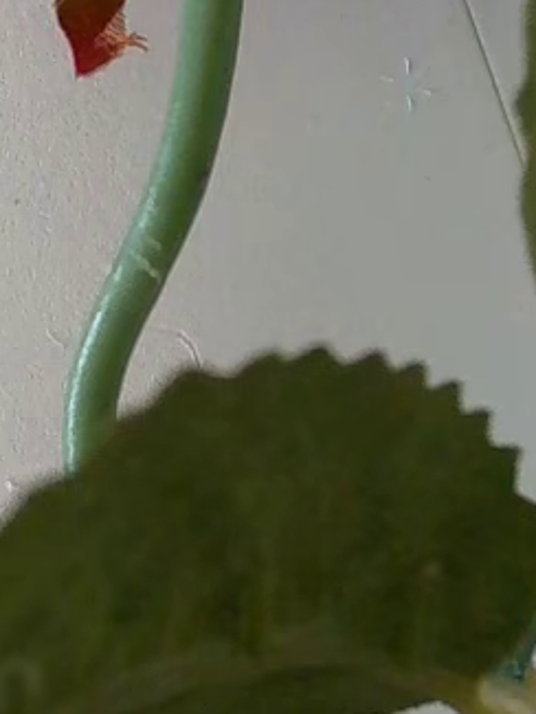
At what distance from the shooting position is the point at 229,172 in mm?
128

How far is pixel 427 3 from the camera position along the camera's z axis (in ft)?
0.42

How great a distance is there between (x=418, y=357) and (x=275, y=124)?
4.1 cm

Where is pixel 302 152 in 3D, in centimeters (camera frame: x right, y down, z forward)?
(0.5, -3.1, 12.9)

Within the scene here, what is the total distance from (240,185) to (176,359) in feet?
0.09

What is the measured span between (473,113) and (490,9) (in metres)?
0.01

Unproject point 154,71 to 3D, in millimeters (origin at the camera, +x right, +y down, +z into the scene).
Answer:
(-17, -43, 126)

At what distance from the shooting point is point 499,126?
0.430 feet

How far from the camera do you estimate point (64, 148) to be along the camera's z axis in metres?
0.13

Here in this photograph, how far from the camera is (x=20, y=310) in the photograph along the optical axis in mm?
129

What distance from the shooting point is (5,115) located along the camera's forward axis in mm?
125

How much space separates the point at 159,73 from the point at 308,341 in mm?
46

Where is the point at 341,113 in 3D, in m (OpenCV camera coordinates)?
(0.011, -0.036, 0.129)

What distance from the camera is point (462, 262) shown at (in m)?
0.13

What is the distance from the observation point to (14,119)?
0.12 m

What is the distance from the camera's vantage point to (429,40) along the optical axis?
12.9cm

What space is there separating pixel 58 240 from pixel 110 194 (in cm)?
1.1

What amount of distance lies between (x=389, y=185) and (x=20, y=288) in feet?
0.19
